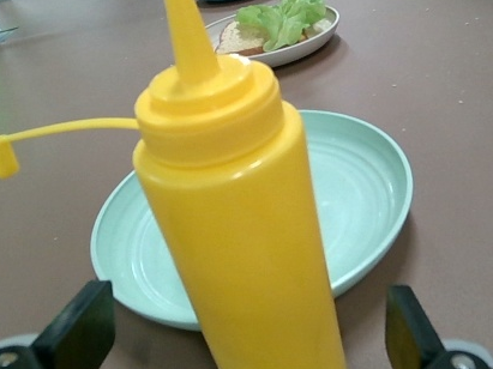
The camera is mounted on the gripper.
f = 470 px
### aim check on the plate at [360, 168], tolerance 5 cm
no

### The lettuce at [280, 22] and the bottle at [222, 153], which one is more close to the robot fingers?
bottle

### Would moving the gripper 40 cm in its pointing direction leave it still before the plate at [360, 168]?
no

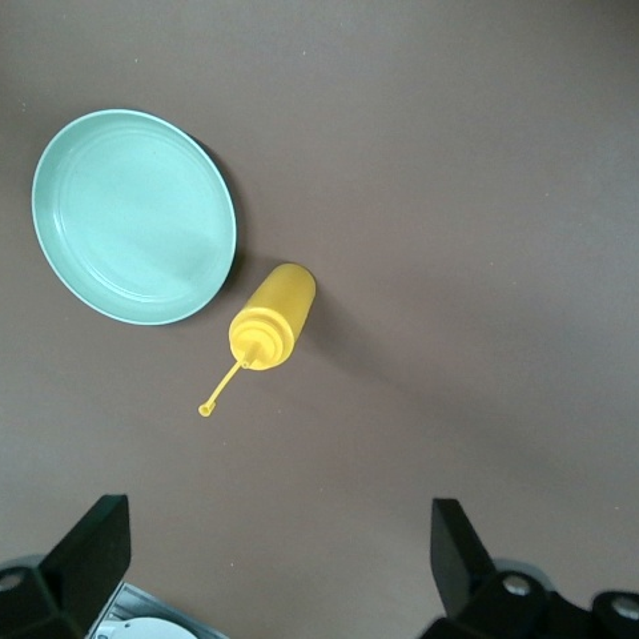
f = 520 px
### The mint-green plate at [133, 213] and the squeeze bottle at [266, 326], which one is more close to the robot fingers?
squeeze bottle

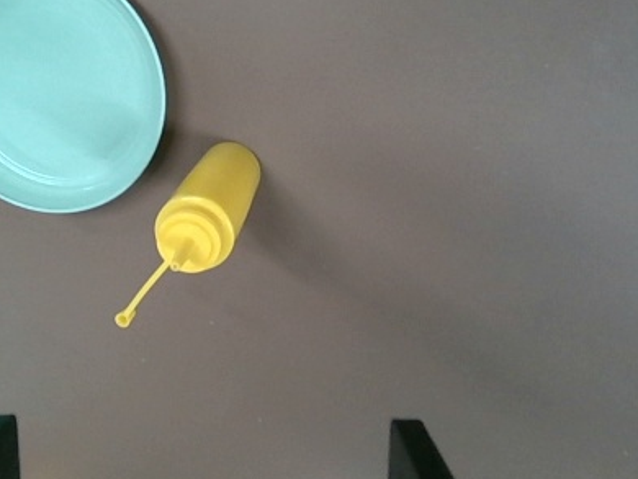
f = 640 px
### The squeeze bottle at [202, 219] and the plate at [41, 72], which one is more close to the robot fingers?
squeeze bottle

